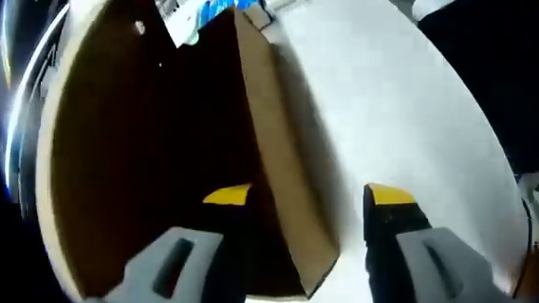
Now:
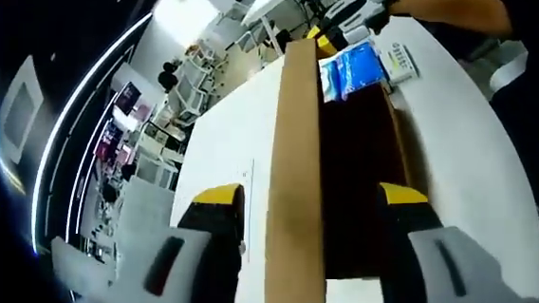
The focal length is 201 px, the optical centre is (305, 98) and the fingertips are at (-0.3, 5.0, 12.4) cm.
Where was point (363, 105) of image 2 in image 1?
[219, 42]
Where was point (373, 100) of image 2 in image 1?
[226, 32]
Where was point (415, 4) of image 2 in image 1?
out of view
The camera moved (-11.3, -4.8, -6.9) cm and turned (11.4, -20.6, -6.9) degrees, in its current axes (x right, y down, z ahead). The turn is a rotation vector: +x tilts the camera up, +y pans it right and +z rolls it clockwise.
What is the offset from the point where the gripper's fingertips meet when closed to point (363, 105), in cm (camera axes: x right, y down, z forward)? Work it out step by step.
In image 1: (219, 42)
Lens distortion: too large to triangulate
Depth by eye ≈ 34.1 cm
Right of the camera ≈ 10.1 cm
Down from the camera ≈ 1.2 cm
From the fingertips = (right, down, depth) - fingertips = (10.1, 1.2, 34.1) - (-0.3, 5.0, 12.4) = (10.4, -3.8, 21.7) cm
Would closing now pinch that exact spot? no
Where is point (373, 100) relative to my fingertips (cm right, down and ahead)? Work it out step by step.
In image 1: (226, 32)
Lens distortion: too large to triangulate
Depth by eye ≈ 33.0 cm
Right of the camera ≈ 11.5 cm
Down from the camera ≈ 0.2 cm
From the fingertips = (right, down, depth) - fingertips = (11.5, 0.2, 33.0) - (-0.3, 5.0, 12.4) = (11.8, -4.8, 20.6) cm
Would closing now pinch that exact spot? no
